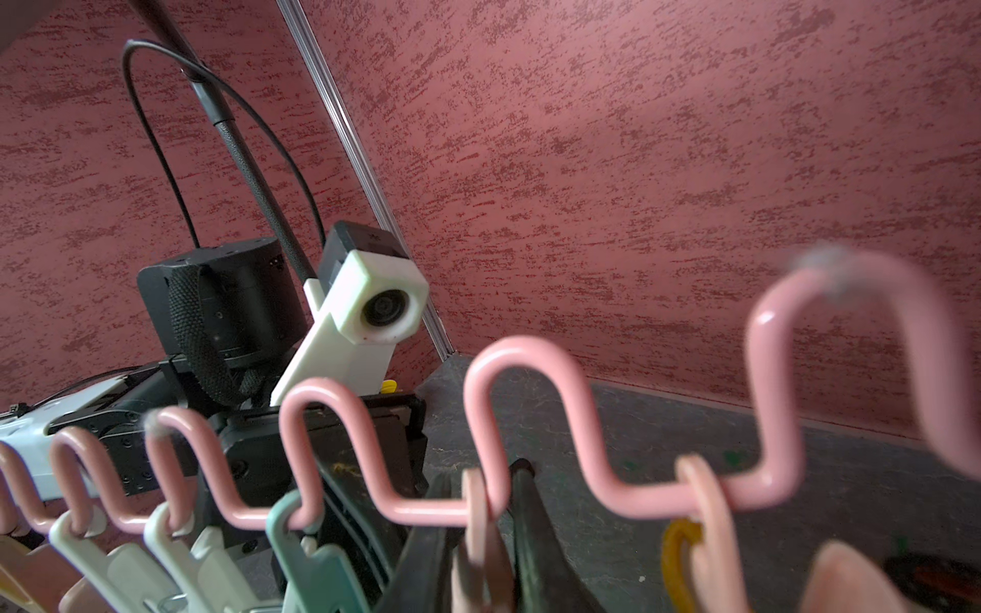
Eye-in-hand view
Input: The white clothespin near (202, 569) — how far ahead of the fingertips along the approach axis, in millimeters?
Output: That'd be 13 mm.
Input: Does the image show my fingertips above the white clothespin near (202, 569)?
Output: Yes.
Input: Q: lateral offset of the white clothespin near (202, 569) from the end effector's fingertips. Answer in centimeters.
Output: 11.2 cm left to line up with the white clothespin near (202, 569).
